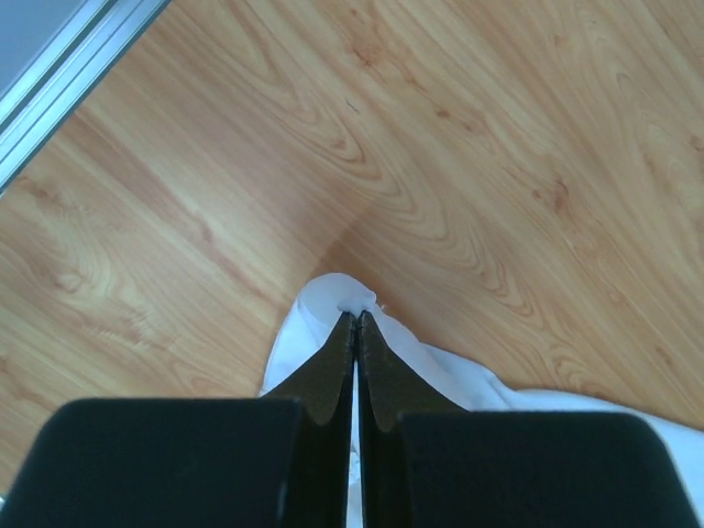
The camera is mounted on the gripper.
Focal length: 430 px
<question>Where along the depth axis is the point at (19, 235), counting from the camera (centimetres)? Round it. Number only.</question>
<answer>29</answer>
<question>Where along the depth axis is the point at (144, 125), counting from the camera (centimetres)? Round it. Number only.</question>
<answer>29</answer>
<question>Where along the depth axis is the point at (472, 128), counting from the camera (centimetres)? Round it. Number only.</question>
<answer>31</answer>
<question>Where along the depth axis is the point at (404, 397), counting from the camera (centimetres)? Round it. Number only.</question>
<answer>8</answer>
